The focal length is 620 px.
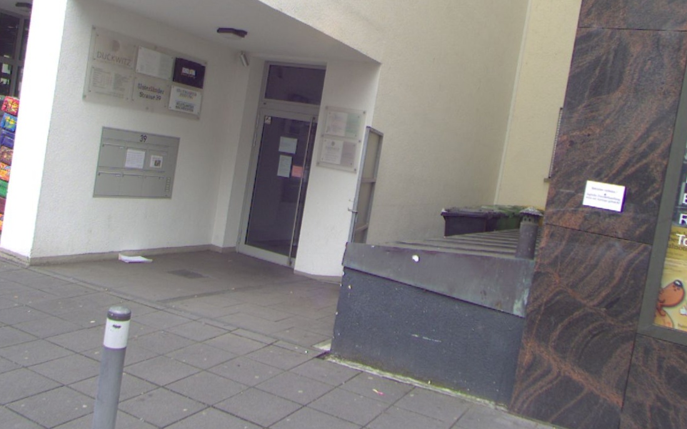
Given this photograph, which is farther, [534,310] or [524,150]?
[524,150]

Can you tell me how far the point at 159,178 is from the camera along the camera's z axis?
7.94m

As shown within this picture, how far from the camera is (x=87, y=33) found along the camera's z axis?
21.6 ft

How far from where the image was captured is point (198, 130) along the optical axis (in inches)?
334

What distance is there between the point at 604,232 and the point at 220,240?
250 inches

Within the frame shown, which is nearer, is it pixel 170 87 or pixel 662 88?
pixel 662 88

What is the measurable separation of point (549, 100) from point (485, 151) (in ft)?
7.28

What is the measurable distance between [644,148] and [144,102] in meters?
5.76

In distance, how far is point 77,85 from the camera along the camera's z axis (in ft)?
21.6

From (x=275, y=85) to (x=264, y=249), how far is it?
8.38 feet

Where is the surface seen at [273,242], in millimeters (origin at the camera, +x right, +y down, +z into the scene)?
(-1239, 467, 10797)

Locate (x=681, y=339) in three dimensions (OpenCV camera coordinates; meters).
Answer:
(1.91, 0.68, 3.69)

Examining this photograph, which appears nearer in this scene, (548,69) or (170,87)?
(170,87)

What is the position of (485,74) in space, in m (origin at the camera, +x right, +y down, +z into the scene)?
(2.72, -2.61, 12.01)

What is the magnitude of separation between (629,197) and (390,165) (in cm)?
511

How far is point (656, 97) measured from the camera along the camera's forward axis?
146 inches

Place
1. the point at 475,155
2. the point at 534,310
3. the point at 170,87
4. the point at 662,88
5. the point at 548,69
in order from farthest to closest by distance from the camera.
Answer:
the point at 548,69 > the point at 475,155 > the point at 170,87 > the point at 534,310 > the point at 662,88

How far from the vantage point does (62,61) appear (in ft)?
20.9

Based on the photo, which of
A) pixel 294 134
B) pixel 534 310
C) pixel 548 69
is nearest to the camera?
pixel 534 310

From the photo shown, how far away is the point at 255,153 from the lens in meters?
9.27

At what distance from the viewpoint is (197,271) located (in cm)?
764

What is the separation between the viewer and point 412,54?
8.73m

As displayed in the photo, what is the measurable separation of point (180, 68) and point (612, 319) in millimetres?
6053
